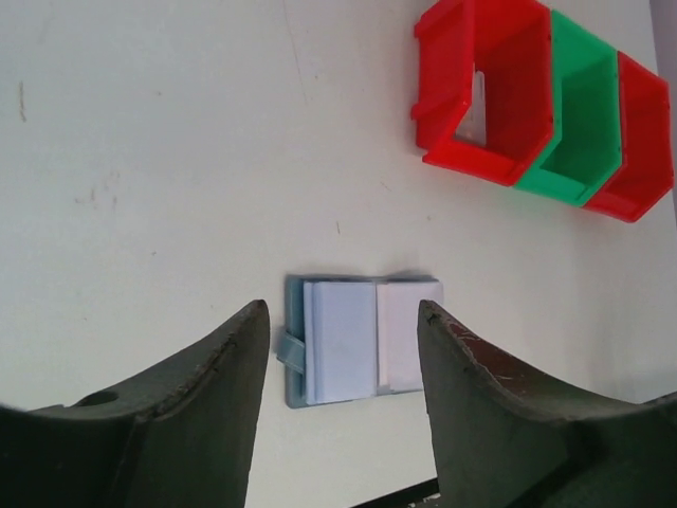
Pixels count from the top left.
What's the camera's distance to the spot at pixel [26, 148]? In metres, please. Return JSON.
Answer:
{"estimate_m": 0.290}
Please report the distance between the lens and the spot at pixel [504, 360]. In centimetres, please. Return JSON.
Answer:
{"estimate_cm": 9.3}
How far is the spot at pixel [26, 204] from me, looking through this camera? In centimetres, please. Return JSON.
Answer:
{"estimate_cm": 28.7}
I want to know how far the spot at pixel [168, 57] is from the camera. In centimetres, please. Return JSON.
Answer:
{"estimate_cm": 34.1}
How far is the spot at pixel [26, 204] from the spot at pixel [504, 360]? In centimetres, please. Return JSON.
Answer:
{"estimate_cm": 30.5}
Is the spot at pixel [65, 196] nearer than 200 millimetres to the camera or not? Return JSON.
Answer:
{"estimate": false}
